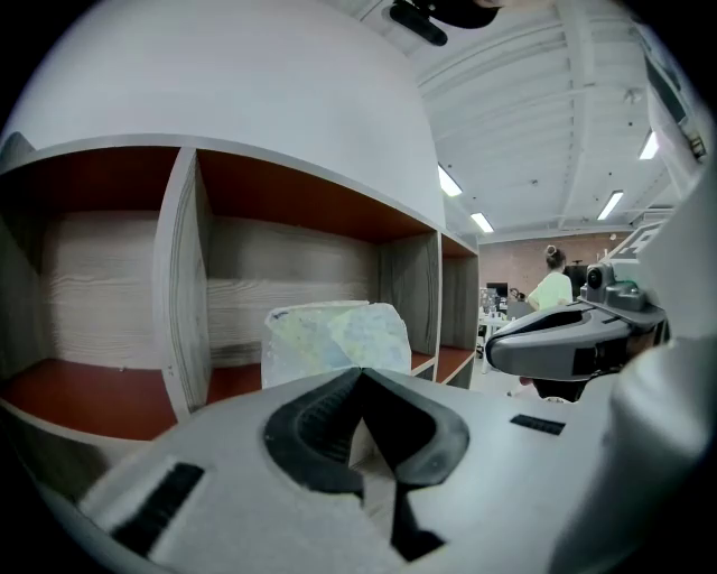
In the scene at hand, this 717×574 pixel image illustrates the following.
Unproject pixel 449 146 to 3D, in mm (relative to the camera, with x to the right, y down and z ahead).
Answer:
(1105, -1719, 1583)

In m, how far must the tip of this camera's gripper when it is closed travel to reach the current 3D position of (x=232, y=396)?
0.145

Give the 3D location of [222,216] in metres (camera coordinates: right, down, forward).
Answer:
(-0.181, -0.092, 0.179)

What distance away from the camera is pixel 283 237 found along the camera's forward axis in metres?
0.234

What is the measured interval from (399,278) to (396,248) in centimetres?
6.0

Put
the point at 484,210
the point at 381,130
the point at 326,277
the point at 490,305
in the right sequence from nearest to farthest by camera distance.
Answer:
the point at 326,277, the point at 381,130, the point at 490,305, the point at 484,210

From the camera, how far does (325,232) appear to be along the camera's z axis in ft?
0.905

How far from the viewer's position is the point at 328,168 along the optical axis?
0.898 feet

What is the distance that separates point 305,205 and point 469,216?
4324 mm

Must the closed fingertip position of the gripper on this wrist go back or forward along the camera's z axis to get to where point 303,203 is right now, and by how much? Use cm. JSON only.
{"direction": "forward", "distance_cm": 6.2}

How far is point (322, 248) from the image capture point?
0.273m

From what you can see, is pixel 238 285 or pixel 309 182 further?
pixel 238 285

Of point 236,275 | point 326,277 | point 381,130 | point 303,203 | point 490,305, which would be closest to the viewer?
point 303,203

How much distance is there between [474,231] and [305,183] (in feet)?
17.871

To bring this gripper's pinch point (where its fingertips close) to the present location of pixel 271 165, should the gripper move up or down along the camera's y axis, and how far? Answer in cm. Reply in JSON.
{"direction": "up", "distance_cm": 14.5}

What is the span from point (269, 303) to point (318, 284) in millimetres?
82

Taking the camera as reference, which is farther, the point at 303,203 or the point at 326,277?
the point at 326,277

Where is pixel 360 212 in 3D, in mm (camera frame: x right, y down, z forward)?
(1, -90, 198)

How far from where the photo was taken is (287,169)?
0.112m

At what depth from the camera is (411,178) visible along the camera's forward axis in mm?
438

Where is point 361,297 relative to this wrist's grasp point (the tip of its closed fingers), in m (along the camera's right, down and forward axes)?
(-0.005, -0.031, 0.215)

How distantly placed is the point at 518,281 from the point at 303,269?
18.303ft

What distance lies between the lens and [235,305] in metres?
0.194

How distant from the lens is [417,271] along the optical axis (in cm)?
28.0

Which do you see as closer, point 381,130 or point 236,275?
point 236,275

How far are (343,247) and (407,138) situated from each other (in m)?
0.478

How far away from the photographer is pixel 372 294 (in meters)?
0.342
